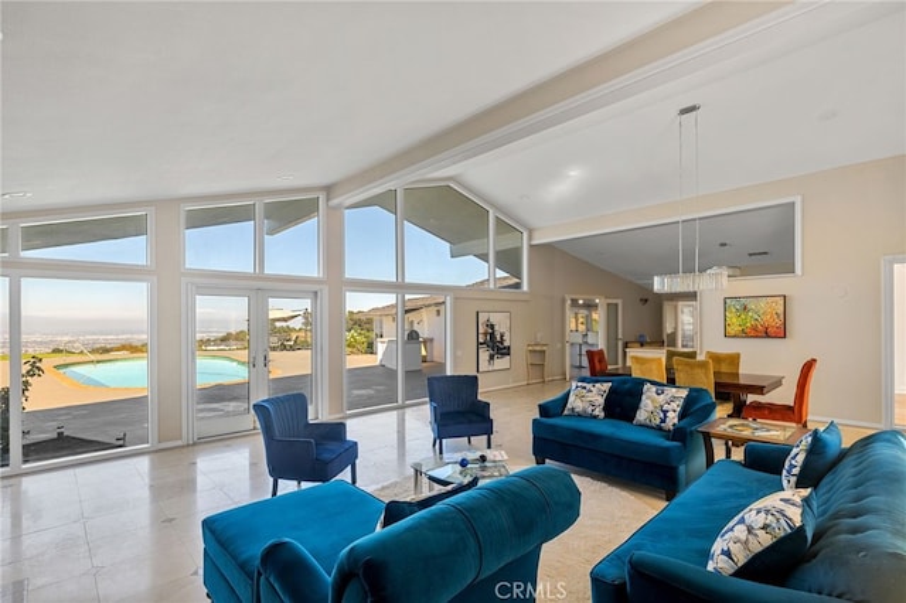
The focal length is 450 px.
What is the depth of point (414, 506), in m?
1.697
